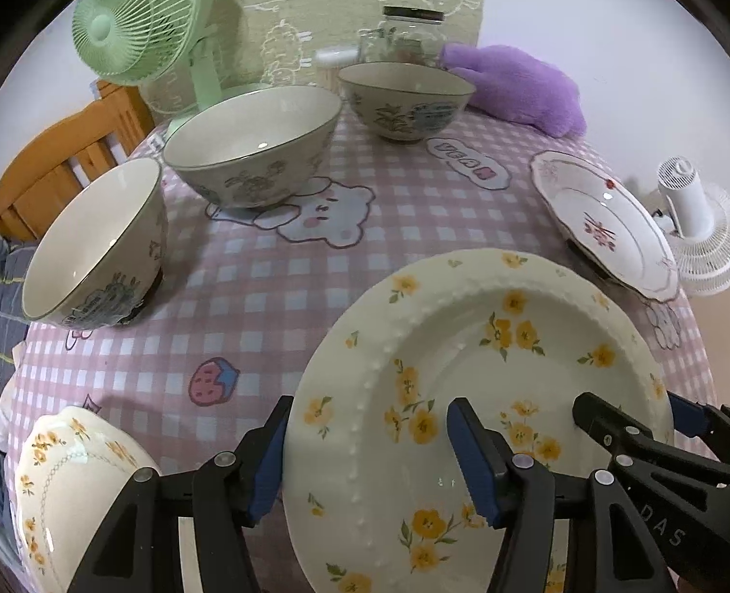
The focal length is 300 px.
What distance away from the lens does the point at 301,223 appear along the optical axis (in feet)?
0.659

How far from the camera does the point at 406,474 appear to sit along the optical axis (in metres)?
0.102

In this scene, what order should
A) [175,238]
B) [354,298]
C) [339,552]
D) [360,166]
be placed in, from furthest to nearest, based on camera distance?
[360,166] > [175,238] > [354,298] > [339,552]

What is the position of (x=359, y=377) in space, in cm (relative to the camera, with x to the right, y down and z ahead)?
(-0.2, 2.9, 10.5)

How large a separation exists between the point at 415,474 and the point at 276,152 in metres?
0.166

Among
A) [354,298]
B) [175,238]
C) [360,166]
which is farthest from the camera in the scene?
[360,166]

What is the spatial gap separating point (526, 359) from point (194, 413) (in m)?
0.176

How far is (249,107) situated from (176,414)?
0.230 meters

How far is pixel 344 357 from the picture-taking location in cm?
10.9

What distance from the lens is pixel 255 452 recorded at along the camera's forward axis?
0.076m

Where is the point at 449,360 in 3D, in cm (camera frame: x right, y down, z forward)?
(3.8, 2.9, 12.9)

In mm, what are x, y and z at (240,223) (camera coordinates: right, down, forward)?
(-92, -55, 203)

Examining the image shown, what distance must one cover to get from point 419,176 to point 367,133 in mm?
93

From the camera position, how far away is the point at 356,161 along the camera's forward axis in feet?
0.801

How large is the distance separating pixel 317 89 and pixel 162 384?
22.9 centimetres

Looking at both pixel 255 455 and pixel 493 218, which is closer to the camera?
pixel 255 455

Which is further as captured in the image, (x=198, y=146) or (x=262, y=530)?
(x=198, y=146)

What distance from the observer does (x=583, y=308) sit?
0.126 metres

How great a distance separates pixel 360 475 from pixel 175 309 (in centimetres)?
15.3

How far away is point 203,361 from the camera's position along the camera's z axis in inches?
5.76

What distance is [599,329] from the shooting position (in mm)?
121

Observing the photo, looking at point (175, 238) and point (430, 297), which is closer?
point (430, 297)

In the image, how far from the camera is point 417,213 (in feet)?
0.682
